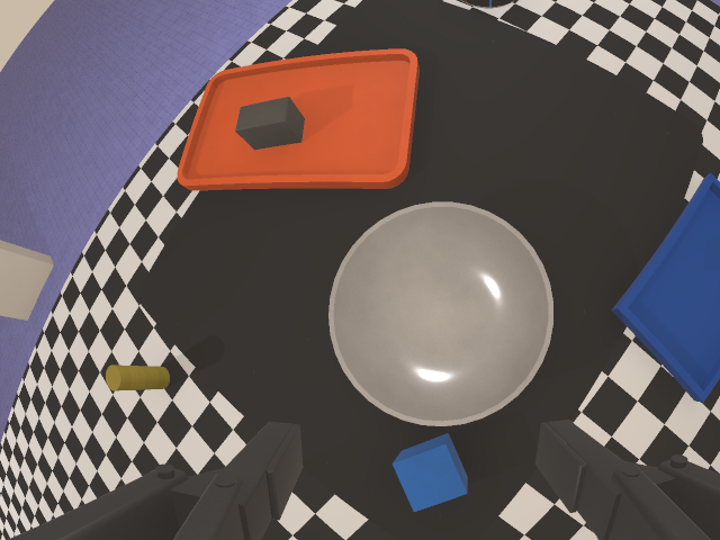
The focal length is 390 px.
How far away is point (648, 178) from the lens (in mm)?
231

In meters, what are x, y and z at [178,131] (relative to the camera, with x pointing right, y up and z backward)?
(-0.190, 0.142, -0.361)

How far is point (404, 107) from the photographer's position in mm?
292

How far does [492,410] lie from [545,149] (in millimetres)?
190

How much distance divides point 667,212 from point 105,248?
20.20 inches

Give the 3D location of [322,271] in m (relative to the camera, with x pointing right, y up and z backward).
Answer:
(-0.027, -0.001, -0.283)

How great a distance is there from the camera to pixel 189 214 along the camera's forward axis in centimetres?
33.0

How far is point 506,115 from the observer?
0.27 meters

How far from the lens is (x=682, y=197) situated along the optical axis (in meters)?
0.22

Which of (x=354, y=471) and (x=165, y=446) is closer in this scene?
(x=354, y=471)

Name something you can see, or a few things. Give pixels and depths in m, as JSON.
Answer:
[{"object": "tray", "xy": [702, 288], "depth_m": 0.202}, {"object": "block", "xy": [431, 473], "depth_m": 0.203}, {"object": "cylinder", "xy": [136, 377], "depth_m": 0.264}, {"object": "bowl", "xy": [441, 314], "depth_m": 0.250}]

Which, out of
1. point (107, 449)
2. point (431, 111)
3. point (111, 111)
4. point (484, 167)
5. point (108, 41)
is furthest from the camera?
point (108, 41)

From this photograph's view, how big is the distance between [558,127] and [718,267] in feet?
0.54

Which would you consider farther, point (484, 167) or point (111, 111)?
point (111, 111)

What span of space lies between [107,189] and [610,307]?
5.128 ft

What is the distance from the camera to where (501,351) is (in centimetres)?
22.6

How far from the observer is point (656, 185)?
0.748ft

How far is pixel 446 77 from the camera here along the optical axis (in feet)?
0.96
